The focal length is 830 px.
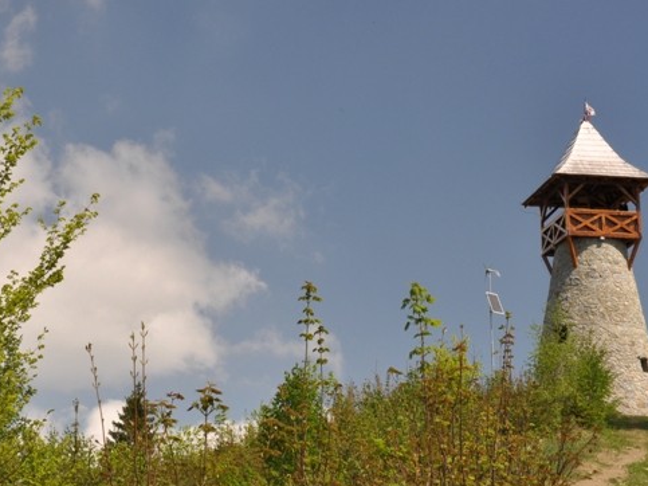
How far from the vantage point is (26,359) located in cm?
967

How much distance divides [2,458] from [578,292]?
24695 millimetres

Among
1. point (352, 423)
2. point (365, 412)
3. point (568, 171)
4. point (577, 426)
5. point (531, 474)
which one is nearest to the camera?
point (531, 474)

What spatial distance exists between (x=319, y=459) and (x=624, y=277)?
943 inches

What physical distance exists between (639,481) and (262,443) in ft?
41.7

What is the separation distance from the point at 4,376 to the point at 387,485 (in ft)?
15.5

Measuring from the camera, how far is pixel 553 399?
24.9 m

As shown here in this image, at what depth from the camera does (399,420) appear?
16.1 meters

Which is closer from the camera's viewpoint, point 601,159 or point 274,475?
point 274,475

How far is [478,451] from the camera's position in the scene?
8.87 meters

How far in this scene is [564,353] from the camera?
27924 millimetres

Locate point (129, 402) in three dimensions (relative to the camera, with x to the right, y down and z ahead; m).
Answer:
(-1.84, 1.51, 7.74)

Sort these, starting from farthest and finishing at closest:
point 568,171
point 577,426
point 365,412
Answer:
point 568,171 > point 577,426 > point 365,412

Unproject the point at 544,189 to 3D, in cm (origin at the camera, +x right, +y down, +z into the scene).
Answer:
(828, -199, 3261)

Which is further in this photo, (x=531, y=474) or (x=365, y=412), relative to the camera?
(x=365, y=412)

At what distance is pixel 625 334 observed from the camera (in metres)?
29.9

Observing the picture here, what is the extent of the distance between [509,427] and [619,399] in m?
20.6

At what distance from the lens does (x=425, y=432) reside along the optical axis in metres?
9.29

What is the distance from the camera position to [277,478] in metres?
11.0

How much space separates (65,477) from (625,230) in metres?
25.6

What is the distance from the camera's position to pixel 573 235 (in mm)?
30788

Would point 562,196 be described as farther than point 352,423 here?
Yes

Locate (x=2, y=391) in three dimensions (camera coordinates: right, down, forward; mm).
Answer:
(-3534, 1629, 8853)
